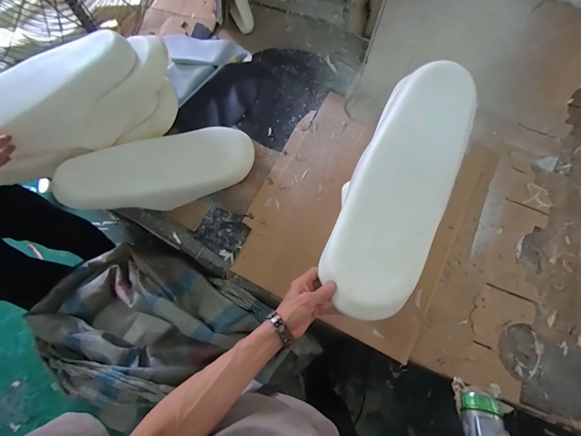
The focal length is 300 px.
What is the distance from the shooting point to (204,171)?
2.659 feet

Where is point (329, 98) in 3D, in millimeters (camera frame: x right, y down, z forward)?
(118, -362, 910)

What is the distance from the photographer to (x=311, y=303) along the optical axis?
502mm

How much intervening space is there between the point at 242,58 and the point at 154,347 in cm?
103.2

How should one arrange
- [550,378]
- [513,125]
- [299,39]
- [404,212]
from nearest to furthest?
[404,212]
[550,378]
[513,125]
[299,39]

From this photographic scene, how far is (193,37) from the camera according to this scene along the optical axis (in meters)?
0.959

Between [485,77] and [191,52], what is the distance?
0.855 m

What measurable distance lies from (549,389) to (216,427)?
29.73 inches

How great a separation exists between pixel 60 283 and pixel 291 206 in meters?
0.886

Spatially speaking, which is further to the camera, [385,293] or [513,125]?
[513,125]

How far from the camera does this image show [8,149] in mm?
609

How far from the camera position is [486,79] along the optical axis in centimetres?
83.5

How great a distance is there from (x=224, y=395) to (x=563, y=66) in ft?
3.515

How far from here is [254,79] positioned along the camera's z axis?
3.069 feet

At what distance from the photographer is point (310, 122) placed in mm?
885

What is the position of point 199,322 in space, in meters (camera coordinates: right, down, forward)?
(-0.244, 0.280, 0.804)

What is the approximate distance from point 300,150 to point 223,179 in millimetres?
232

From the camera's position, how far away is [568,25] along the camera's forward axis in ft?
2.344

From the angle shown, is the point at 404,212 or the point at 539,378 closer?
the point at 404,212

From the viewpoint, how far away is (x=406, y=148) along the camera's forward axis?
0.479 metres

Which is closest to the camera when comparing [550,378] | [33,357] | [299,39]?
[550,378]

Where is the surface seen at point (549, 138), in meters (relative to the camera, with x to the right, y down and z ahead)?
(0.749, -0.230, 0.867)

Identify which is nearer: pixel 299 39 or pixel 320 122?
pixel 320 122
